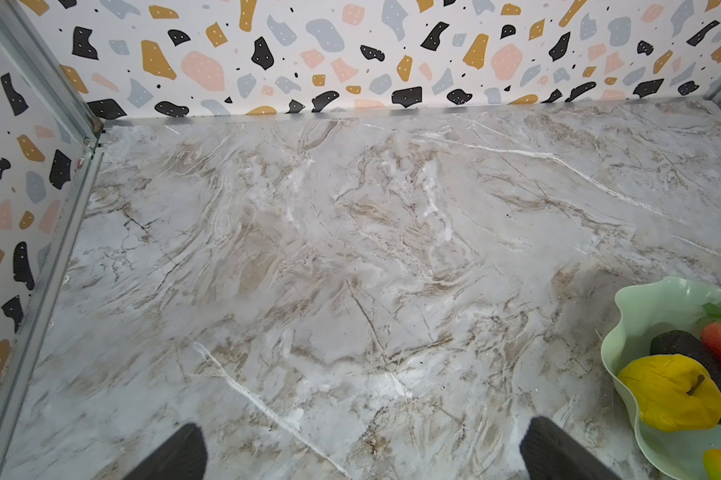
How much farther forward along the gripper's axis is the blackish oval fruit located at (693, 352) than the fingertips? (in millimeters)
190 mm.
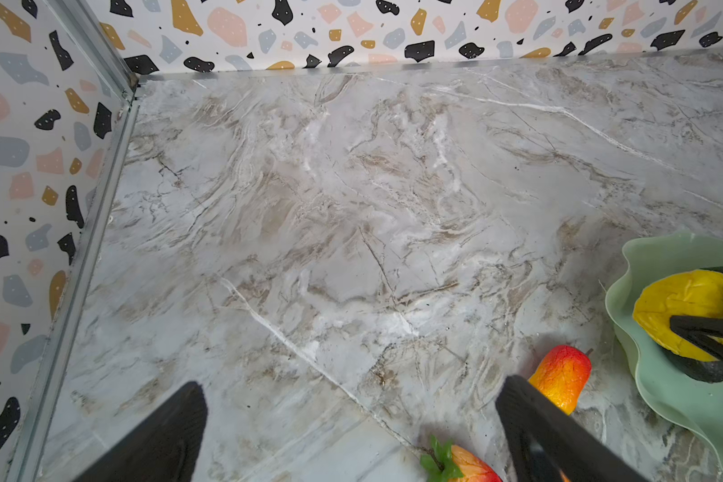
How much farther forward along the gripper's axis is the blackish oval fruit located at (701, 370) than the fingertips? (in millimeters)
141 mm.
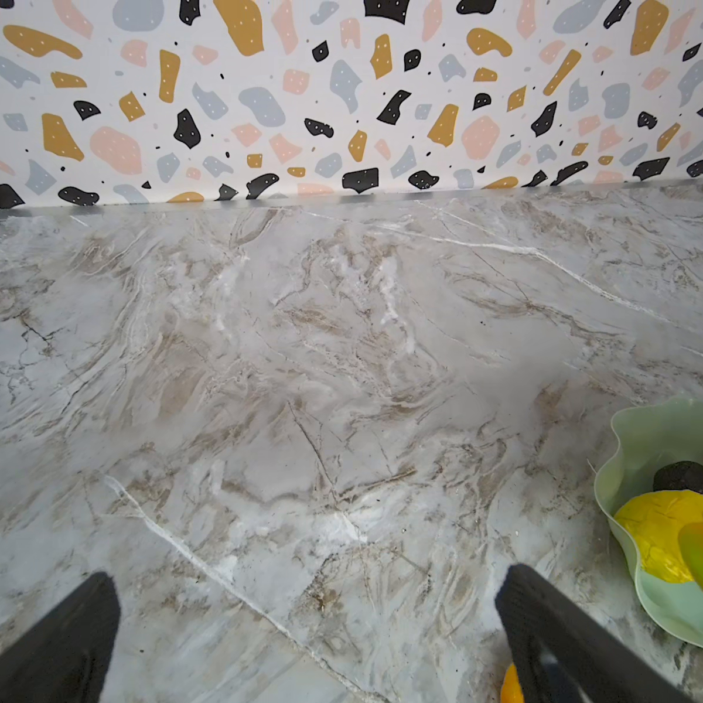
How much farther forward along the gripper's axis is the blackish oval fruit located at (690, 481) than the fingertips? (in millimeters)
196 mm.
